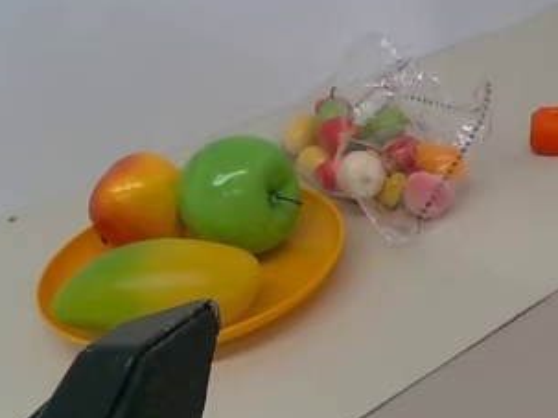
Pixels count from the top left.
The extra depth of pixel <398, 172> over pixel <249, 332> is 9.7 centimetres.
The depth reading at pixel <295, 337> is 40.6 centimetres.
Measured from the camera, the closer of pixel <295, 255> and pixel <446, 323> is pixel <446, 323>.
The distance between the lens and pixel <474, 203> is 50.8 centimetres.
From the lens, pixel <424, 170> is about 50.1 centimetres away.
